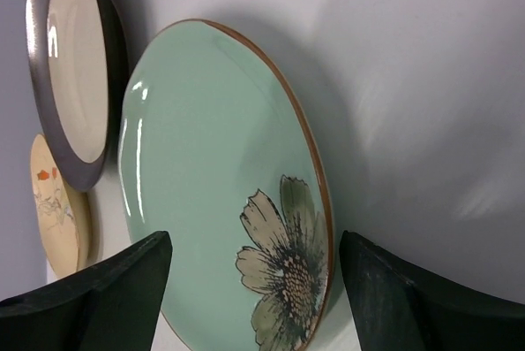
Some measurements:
Fingertips: closer than 64 centimeters to the beige round plate at pixel (68, 248)? Return a boolean.
Answer: true
from the fingertips, is the flower at pixel (286, 267) under 1.3 centimeters away
Return a boolean.
Answer: false
